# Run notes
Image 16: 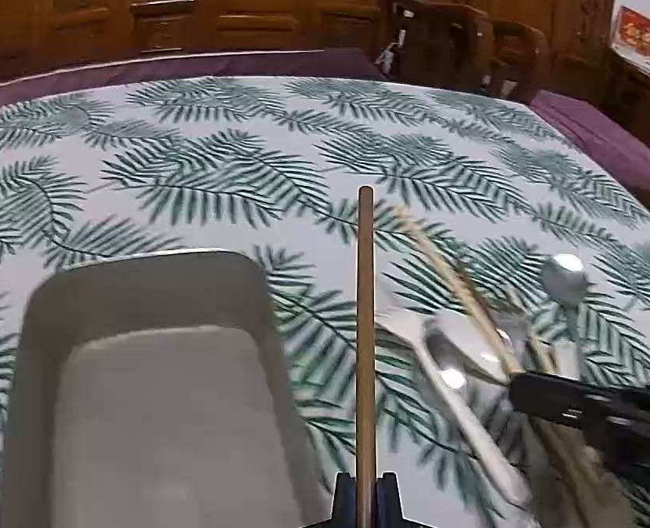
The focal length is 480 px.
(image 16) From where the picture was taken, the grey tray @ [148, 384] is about 23.8 cm away.
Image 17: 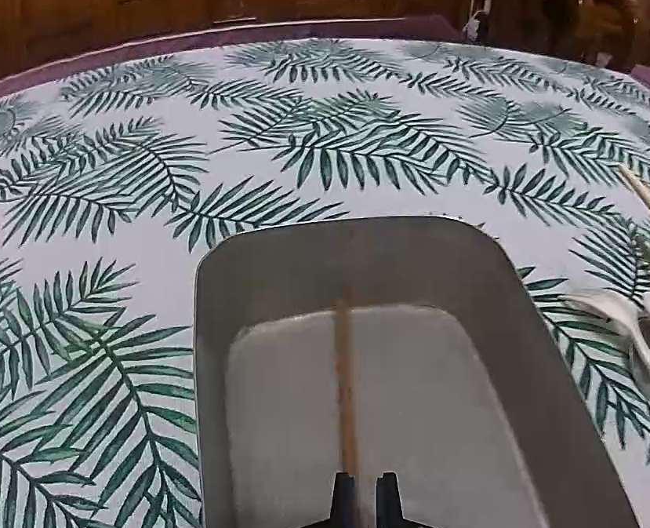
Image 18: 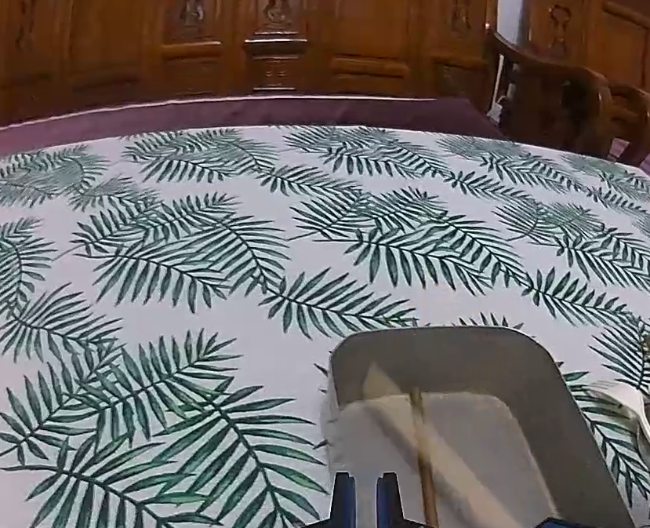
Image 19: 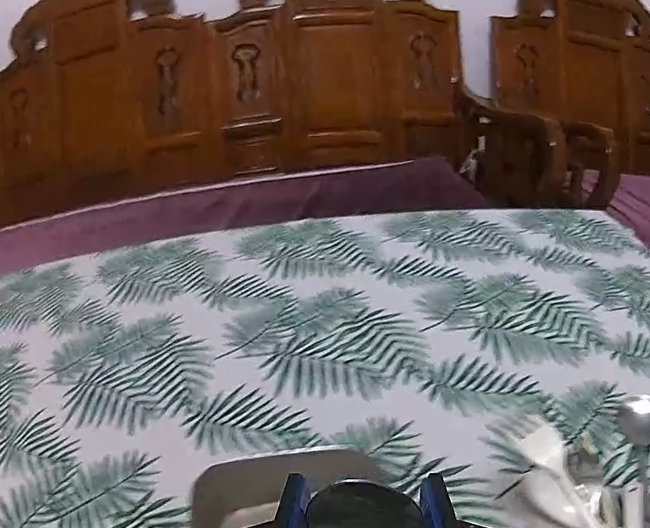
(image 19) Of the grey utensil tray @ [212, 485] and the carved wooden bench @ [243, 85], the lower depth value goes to the grey utensil tray.
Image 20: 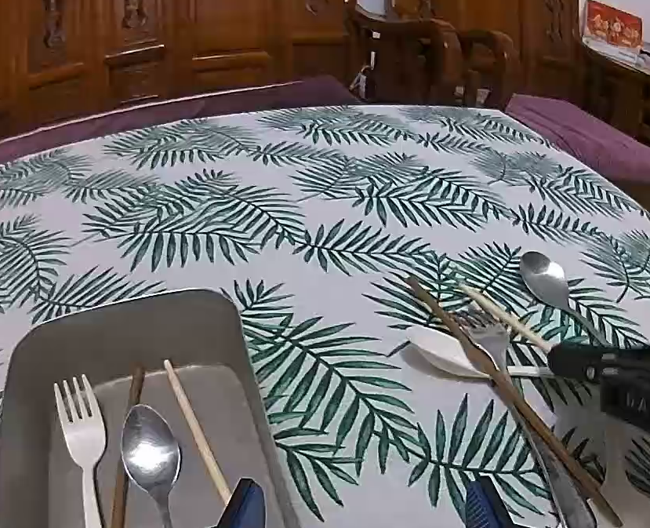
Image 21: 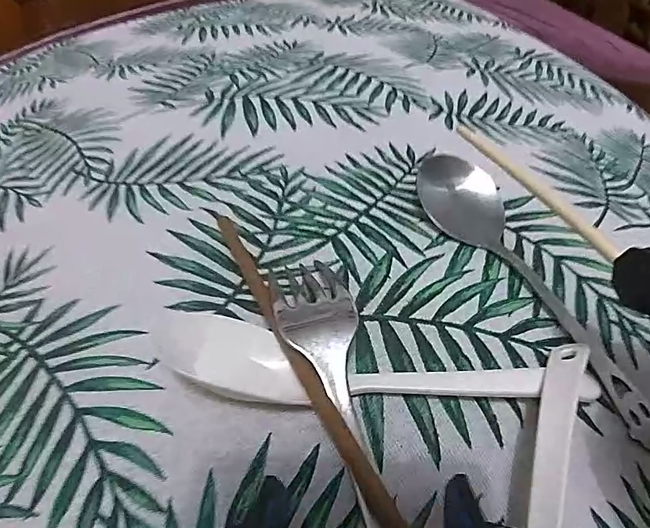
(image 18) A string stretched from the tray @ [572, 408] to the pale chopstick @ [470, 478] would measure 6.7 cm.
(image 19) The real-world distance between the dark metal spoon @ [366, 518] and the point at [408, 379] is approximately 32.5 cm.
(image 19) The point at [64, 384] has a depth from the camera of 44.7 cm.
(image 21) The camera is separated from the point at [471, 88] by 34.1 cm.
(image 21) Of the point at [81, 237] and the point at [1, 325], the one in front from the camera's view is the point at [1, 325].
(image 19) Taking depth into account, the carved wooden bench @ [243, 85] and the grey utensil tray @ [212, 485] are 119.5 cm apart.
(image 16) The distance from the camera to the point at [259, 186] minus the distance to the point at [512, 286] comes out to 5.9 cm.
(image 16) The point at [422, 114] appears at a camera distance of 61.6 cm.
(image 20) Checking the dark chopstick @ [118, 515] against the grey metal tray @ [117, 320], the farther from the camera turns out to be the grey metal tray.
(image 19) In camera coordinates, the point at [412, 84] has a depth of 130.2 cm.
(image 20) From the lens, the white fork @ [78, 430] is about 22.2 cm away.
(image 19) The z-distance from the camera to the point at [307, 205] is 111.0 cm.
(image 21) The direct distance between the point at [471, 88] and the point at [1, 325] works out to 33.8 cm.
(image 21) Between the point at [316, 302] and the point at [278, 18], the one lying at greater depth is the point at [278, 18].
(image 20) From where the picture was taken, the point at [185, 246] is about 38.2 cm away.
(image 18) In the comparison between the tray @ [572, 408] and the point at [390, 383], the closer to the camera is the tray @ [572, 408].
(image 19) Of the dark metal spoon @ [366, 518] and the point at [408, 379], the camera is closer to the dark metal spoon @ [366, 518].
